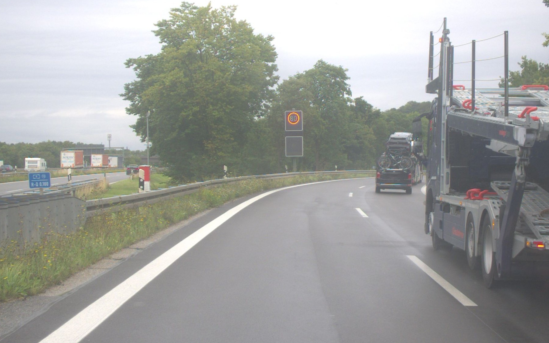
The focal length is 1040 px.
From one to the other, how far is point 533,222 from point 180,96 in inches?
1631

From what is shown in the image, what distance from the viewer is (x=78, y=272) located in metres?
13.0

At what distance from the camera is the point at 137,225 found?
1803 centimetres

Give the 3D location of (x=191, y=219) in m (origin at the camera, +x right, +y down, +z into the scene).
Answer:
(-2.01, 1.14, 25.06)

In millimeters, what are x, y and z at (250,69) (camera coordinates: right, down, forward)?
(-1213, -5000, 51304)

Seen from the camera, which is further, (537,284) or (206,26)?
(206,26)

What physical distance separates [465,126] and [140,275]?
529 centimetres

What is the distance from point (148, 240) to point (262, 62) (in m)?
37.1

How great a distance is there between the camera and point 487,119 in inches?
522

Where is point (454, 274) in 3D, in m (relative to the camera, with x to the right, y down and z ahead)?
(2.54, 1.44, 14.69)

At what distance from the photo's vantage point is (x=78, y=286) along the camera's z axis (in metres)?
12.3

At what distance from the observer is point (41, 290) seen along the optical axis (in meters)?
11.3

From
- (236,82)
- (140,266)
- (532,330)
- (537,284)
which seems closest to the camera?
(532,330)

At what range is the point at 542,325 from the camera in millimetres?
10073

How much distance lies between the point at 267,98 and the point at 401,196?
8.38m

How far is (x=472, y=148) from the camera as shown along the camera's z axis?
16303 mm

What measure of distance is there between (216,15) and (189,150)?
13299 mm

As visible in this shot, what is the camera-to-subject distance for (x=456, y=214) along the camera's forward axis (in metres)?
15.9

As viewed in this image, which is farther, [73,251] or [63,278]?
[73,251]

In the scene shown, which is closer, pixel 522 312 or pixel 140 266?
pixel 522 312

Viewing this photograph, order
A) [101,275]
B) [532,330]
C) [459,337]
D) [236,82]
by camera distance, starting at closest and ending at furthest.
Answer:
[459,337]
[532,330]
[101,275]
[236,82]

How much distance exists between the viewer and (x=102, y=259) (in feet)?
48.6

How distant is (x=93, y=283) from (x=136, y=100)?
47700mm
